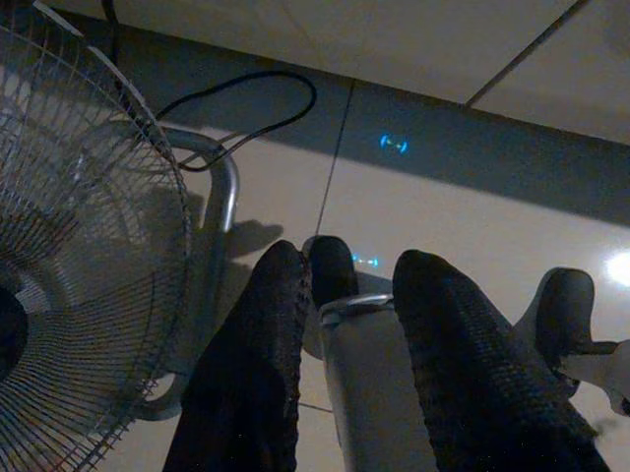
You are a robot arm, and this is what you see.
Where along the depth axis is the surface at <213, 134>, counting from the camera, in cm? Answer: 56.2 centimetres
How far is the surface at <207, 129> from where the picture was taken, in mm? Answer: 562 millimetres
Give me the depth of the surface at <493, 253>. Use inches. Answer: 22.5 inches
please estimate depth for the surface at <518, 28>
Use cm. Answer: 33.7 centimetres
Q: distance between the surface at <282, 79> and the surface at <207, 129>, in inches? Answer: 5.0 inches
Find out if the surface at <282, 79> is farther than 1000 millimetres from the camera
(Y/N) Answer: N
